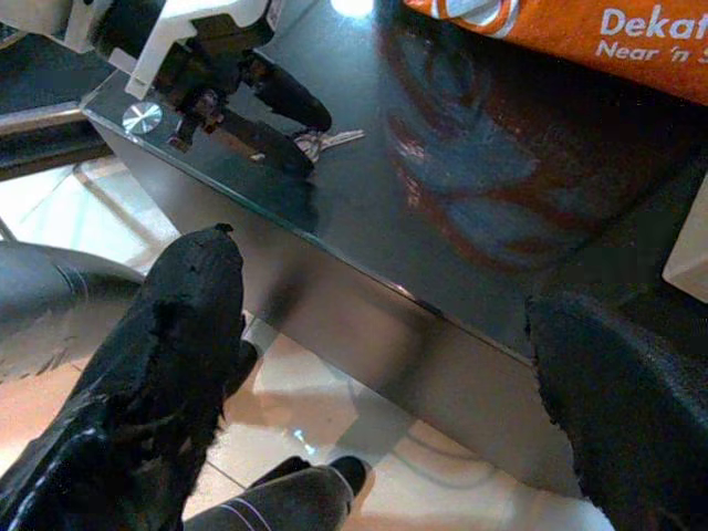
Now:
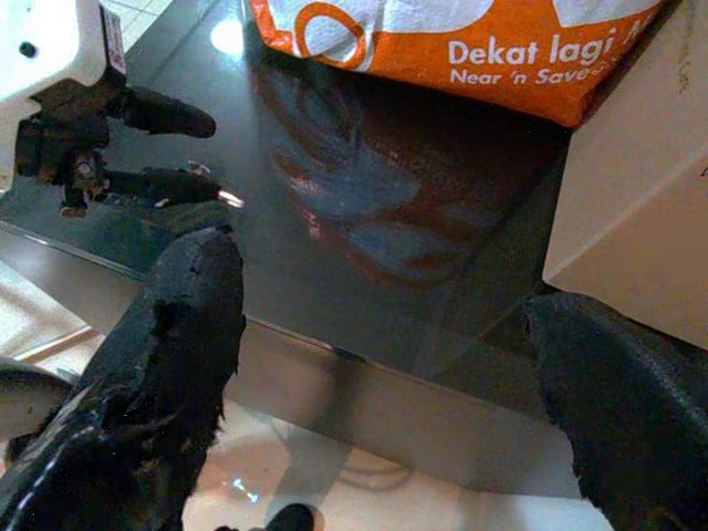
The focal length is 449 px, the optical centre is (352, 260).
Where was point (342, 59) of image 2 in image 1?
[481, 22]
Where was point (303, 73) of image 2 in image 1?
[437, 36]
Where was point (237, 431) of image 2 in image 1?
[309, 380]
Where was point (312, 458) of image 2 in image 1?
[376, 420]
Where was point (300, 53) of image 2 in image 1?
[438, 14]
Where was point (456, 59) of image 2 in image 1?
[609, 29]
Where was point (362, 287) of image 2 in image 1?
[457, 257]
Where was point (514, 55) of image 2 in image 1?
[680, 28]
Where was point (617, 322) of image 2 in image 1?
on the gripper
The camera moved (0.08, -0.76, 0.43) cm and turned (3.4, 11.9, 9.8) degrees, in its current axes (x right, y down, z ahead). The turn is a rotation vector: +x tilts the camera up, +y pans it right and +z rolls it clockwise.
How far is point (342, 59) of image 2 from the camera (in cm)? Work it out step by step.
In image 1: (481, 22)
Lens distortion: small
Corrected for the turn = (481, 22) rotated by (-3.4, -11.9, -9.8) degrees = (345, 51)
Disparity in y = 51 - 59 = -8 px, too small to triangulate
Depth ≈ 32.9 cm
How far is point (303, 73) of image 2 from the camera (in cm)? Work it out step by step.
In image 1: (437, 36)
Lens distortion: small
Corrected for the turn = (437, 36) rotated by (-3.4, -11.9, -9.8) degrees = (307, 67)
Disparity in y = 67 - 73 = -6 px, too small to triangulate
Depth ≈ 35.8 cm
